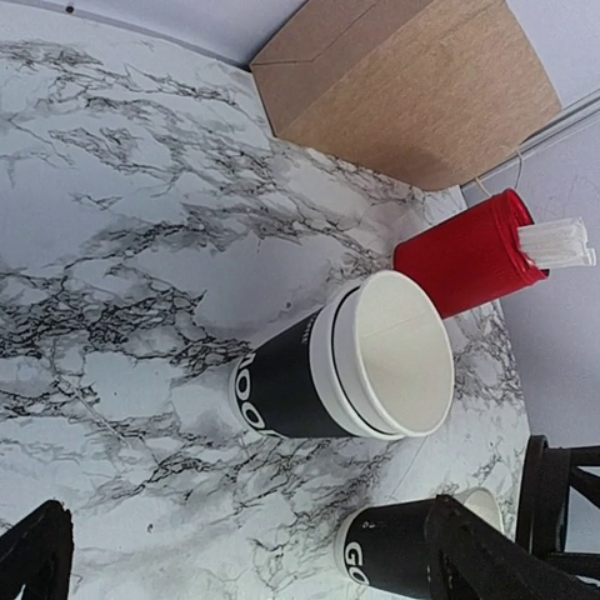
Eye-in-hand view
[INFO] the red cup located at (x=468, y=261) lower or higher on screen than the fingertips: higher
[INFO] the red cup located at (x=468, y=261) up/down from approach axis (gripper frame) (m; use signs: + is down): 0.031
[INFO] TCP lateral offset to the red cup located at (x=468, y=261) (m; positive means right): 0.226
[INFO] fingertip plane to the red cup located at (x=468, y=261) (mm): 309
